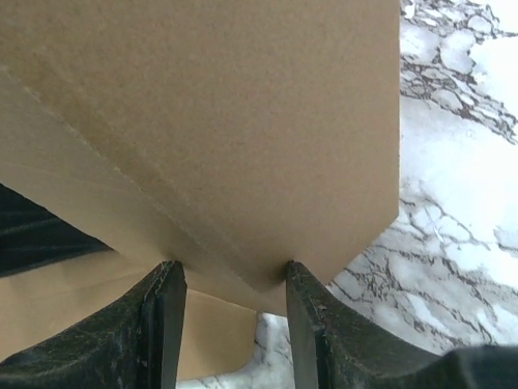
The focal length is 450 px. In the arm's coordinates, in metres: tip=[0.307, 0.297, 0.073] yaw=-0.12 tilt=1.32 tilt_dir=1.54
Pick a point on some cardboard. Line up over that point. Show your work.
Cardboard: pixel (168, 96)
Going straight down, the gripper lands at: (233, 271)
Offset right in the image ≈ 0.016 m, after correcting for the viewing angle (in raw pixels, the point is left of the landing spot)
Offset up in the image ≈ 0.009 m
Image right, in the arm's axes = (cos(yaw), sin(yaw)) = (cos(-0.12), sin(-0.12)) = (0.993, -0.120)
Image up, in the arm's axes = (-sin(yaw), cos(yaw)) = (0.120, 0.993)
Move = offset right * image right + offset up * image up = 0.016 * (0.993, -0.120) + 0.009 * (0.120, 0.993) = (0.017, 0.007) m
New position = tip + move = (0.307, 0.297) + (0.017, 0.007) = (0.324, 0.304) m
Distance to move = sqrt(0.017^2 + 0.007^2) = 0.018 m
Lined up before moving (within 0.02 m)? 0.018 < 0.02, so yes
